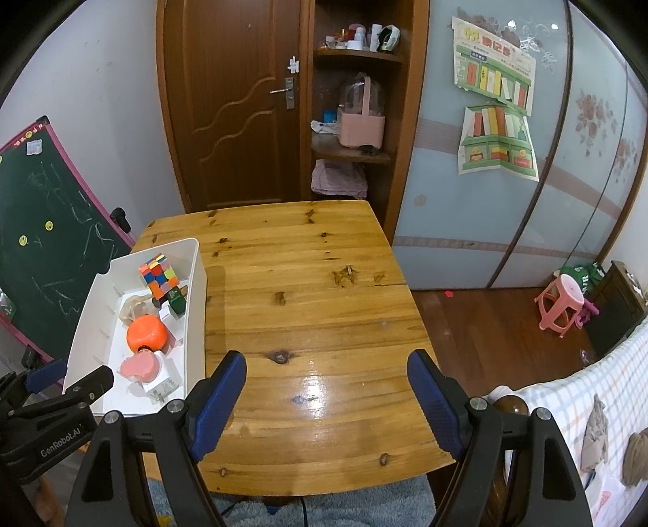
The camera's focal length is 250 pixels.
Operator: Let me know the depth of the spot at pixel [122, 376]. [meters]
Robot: Roughly 0.259 m
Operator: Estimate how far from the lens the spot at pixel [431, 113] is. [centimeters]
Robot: Roughly 65.8 cm
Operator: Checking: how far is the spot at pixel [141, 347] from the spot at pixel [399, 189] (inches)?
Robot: Roughly 36.5 in
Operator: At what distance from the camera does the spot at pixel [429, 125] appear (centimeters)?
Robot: Roughly 69.4 cm
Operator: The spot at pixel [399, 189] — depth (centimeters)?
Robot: Roughly 87.5 cm
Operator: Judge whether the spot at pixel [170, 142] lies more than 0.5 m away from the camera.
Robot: Yes
